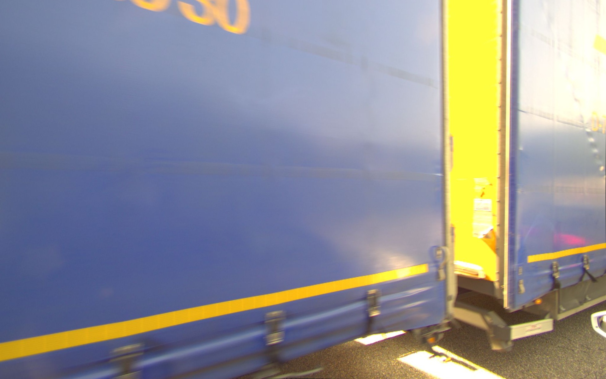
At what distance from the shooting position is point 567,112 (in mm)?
2874

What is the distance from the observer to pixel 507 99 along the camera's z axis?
2.90m

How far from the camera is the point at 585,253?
305 cm

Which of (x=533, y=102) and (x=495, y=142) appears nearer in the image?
(x=533, y=102)

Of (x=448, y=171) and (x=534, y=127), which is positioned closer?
(x=448, y=171)

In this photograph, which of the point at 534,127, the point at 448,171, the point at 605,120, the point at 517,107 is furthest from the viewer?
the point at 605,120

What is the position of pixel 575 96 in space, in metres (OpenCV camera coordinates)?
(2.55, -0.86, 2.93)

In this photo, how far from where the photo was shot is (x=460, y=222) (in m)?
2.17

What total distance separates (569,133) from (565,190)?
1.68 feet

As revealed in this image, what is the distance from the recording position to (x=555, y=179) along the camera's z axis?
2.75m

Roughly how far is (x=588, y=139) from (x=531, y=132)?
99cm

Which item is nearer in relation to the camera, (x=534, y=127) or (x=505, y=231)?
(x=534, y=127)

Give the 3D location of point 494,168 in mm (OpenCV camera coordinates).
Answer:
(1819, -214, 2984)

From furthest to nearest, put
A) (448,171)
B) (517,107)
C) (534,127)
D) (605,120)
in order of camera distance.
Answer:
(605,120) → (517,107) → (534,127) → (448,171)

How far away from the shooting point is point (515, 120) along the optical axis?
283 centimetres

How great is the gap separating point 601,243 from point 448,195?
96.5 inches

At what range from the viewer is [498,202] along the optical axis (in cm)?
294

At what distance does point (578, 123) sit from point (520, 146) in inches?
29.3

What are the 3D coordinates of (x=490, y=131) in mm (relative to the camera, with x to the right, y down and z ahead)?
(1792, -556, 3007)

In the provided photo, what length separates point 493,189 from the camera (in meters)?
2.99

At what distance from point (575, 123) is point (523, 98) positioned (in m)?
0.65

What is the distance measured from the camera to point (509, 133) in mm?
2845

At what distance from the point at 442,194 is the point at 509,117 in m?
1.43
